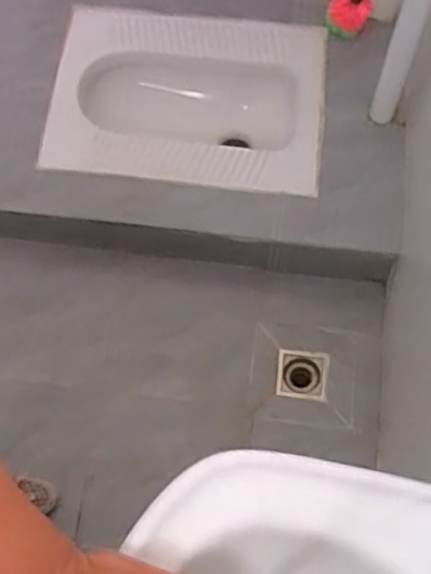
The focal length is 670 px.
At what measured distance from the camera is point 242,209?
1391 millimetres

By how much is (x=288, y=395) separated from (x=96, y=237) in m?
0.52

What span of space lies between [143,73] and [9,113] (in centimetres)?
33.0

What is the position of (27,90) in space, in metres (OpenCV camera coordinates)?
(-0.432, -0.440, 1.608)

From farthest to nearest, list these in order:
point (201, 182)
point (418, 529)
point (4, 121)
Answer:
1. point (4, 121)
2. point (201, 182)
3. point (418, 529)

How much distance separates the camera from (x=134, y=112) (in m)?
1.68

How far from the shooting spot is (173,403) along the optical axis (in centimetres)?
133.9

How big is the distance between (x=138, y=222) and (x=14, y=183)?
290mm

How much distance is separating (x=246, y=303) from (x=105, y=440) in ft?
1.35

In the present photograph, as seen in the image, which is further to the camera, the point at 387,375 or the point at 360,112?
the point at 360,112

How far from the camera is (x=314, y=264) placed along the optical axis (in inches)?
54.86

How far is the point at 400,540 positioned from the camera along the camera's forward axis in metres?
0.45

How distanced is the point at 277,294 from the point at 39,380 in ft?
1.73

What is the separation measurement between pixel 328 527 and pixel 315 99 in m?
1.25

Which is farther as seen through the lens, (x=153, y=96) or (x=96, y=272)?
(x=153, y=96)

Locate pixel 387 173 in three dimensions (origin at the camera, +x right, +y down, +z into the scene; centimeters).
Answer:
(35.4, -22.5, 143.8)

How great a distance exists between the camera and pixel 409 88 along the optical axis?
149.3 centimetres

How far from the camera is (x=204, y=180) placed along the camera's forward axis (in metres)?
1.42

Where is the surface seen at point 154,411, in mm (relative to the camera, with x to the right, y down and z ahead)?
(-123, 253, 1325)

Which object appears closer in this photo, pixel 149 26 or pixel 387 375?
pixel 387 375

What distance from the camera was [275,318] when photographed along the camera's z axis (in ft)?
4.64

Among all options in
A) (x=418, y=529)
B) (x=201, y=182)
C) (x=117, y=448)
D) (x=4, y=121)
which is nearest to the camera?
(x=418, y=529)

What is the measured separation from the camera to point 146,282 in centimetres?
145.4
